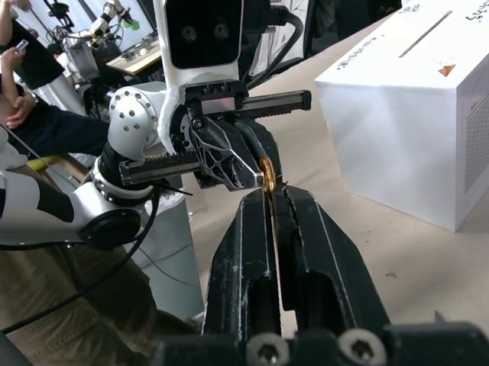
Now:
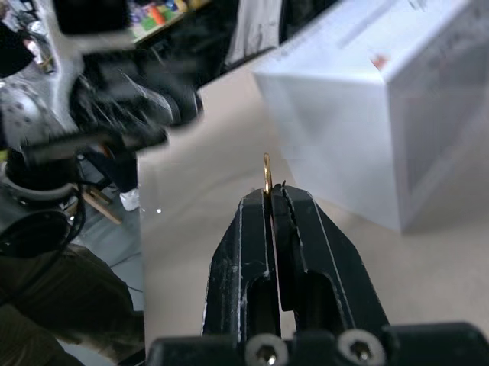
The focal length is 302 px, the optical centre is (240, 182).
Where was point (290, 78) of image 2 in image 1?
[351, 85]
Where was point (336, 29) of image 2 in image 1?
[391, 40]
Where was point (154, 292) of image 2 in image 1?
hidden
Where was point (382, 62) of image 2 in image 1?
[447, 69]
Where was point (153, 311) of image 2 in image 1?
hidden
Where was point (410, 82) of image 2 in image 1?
[475, 87]
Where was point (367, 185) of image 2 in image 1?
[423, 185]
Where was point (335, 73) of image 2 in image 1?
[399, 80]
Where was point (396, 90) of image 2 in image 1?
[463, 94]
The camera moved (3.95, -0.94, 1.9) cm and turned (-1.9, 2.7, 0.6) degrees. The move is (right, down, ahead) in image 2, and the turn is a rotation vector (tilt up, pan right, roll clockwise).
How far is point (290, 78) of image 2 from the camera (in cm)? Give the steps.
In image 1: (351, 85)
Lens distortion: small
With the camera's turn undone = (351, 85) rotated by (1.9, -2.7, -0.6) degrees = (335, 74)
Parallax in x = 335 − 290 = 45 px
Pixels from centre = 335 − 240 = 95 px
Depth = (focal length × move right − pixels from centre × move ahead) ÷ parallax = (302 × 3.95 − 95 × 1.9) ÷ 45 = (1192.9 − 180.5) ÷ 45 = 1012.4 ÷ 45 = 22.5 cm
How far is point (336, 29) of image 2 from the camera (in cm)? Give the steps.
In image 1: (391, 40)
Lens distortion: small
With the camera's turn undone = (391, 40) rotated by (1.9, -2.7, -0.6) degrees = (374, 29)
Parallax in x = 374 − 336 = 38 px
Pixels from centre = 374 − 240 = 134 px
Depth = (focal length × move right − pixels from centre × move ahead) ÷ parallax = (302 × 3.95 − 134 × 1.9) ÷ 38 = (1192.9 − 254.6) ÷ 38 = 938.3 ÷ 38 = 24.7 cm
